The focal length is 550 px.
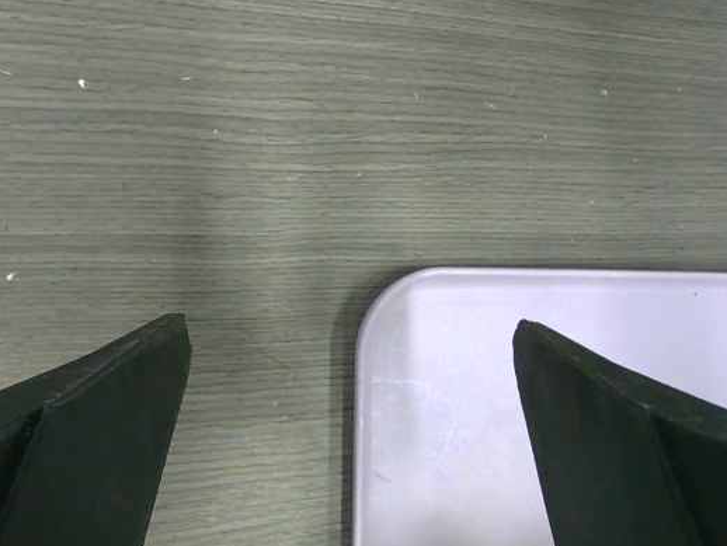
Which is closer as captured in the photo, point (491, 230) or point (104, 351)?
point (104, 351)

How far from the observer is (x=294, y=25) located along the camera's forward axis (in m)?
0.216

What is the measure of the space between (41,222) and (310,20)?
127 millimetres

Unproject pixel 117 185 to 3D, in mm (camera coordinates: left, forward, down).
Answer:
(89, 197, -32)

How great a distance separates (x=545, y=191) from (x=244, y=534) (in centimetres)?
19.0

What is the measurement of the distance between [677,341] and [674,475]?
0.719 ft

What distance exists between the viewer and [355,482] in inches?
8.48

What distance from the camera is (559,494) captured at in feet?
0.382

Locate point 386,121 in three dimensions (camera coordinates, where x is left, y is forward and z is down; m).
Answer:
(-0.010, 0.227, -0.063)

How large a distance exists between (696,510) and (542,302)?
0.586ft

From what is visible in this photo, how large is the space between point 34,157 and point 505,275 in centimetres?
18.7

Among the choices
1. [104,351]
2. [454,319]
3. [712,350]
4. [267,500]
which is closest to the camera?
[104,351]

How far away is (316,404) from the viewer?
21.8 cm

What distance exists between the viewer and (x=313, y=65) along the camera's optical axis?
0.218 meters

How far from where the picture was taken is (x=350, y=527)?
0.726ft

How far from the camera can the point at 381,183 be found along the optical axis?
22.6cm

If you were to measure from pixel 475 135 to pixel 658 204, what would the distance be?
0.336 ft

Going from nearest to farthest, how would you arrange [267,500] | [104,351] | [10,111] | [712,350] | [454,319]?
[104,351] → [10,111] → [267,500] → [454,319] → [712,350]

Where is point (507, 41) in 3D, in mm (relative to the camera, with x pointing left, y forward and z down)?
(-64, 243, -103)

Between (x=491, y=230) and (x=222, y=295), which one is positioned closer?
(x=222, y=295)

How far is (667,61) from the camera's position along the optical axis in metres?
0.268

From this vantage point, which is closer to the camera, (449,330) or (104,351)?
(104,351)

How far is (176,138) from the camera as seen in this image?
20.3cm
